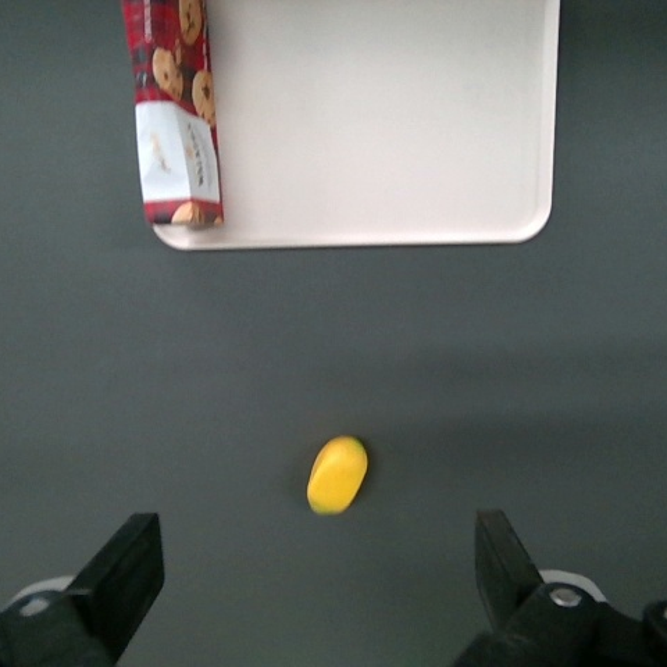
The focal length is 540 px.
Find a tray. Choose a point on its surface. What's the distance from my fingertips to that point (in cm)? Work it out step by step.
Where the fingertips would meet: pixel (314, 513), depth ≈ 16.3 cm
Tray: pixel (393, 125), depth ≈ 49.2 cm
Ahead = object depth - fingertip depth = 49.2 - 16.3 = 32.9 cm
Right of the fingertips ≈ 4.9 cm
Down from the fingertips ≈ -24.9 cm
Distance = √(ahead² + right² + down²) = √(32.9² + 4.9² + (-24.9)²) = 41.6 cm
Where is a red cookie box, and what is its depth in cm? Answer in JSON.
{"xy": [174, 117], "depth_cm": 42.5}
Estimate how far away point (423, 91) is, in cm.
48.7
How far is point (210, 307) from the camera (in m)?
0.524
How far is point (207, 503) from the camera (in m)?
0.562
